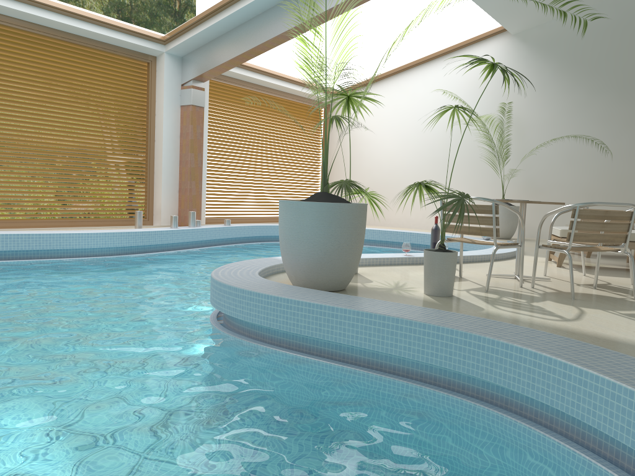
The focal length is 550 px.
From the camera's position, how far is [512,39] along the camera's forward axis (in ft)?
37.1

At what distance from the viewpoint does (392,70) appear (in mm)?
12803

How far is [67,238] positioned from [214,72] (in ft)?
13.7

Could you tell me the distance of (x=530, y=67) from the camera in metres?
11.1

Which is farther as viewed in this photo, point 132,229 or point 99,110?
point 99,110

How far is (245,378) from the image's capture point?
9.24ft

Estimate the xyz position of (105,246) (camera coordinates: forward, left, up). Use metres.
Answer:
(7.30, 2.81, -0.11)

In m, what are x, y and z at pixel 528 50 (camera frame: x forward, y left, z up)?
(11.11, -4.27, 3.79)

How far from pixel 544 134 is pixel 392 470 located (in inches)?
411

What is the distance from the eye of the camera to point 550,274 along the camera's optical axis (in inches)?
218

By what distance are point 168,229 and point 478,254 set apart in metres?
4.55

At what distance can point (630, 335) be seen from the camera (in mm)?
3019

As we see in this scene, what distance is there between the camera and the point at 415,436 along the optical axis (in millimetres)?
2221

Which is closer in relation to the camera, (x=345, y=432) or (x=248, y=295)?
(x=345, y=432)

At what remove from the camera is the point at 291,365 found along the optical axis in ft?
10.0

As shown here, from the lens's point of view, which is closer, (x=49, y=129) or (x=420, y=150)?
(x=49, y=129)

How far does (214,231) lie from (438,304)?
20.0 ft

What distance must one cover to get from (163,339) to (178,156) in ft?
23.2

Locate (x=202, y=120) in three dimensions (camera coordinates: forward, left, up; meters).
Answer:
(10.03, 2.10, 2.14)

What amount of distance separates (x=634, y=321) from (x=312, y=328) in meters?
2.01

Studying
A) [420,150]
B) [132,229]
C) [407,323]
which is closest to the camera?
[407,323]

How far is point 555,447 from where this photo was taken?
2.17 m

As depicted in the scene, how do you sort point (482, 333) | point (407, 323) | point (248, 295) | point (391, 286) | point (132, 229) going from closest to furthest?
point (482, 333)
point (407, 323)
point (248, 295)
point (391, 286)
point (132, 229)
